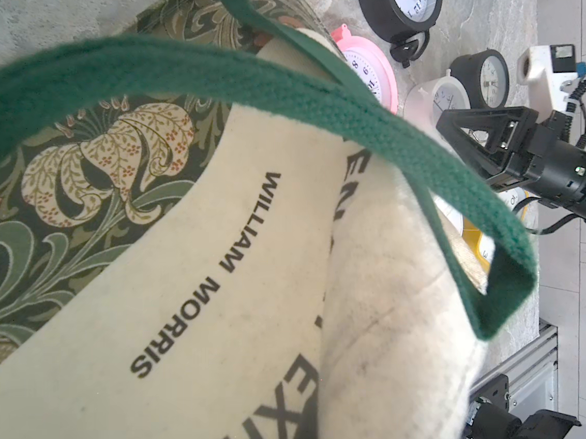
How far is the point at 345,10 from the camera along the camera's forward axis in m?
0.38

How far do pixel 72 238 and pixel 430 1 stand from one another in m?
0.44

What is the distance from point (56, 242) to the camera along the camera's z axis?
0.19 m

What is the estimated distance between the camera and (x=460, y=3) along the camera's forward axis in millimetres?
472

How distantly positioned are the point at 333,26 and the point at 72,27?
0.790 feet

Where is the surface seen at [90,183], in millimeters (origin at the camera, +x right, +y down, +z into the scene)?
(-107, -19, 199)

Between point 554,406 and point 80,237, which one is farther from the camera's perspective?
point 554,406

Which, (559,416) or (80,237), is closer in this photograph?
(80,237)

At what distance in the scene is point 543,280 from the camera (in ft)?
2.22

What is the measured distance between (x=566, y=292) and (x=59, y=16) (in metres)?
0.85

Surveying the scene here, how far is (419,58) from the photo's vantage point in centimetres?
44.1

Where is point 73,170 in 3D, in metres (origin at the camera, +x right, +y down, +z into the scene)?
(-0.117, -0.025, 0.202)

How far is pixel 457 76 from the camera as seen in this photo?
456 mm

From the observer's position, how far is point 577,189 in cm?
29.5

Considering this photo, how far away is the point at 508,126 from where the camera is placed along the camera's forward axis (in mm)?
328

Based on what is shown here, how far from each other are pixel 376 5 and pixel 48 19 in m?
0.30

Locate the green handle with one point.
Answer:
(221, 68)
